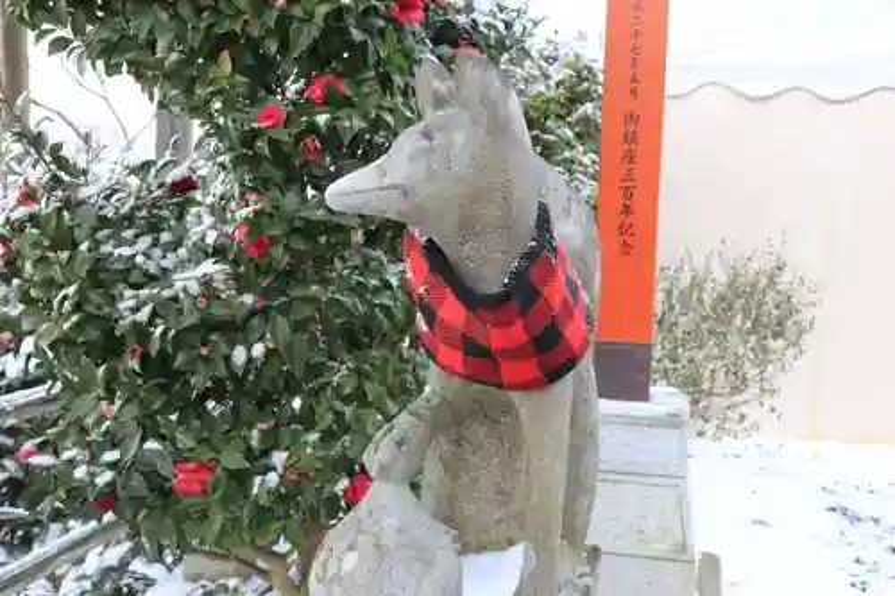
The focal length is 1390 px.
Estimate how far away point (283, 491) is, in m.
2.655
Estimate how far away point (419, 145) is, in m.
1.851
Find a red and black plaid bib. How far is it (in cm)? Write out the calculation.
Pixel: (502, 317)
Edge pixels: (414, 299), (589, 330)
Size in pixels = sqrt((589 - 414)^2 + (330 - 299)^2) = 178 px
Real size ≈ 25.0 cm
Depth = focal length * real size / size in pixels = 1390 * 25.0 / 178 = 195.2 cm
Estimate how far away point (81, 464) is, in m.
2.684
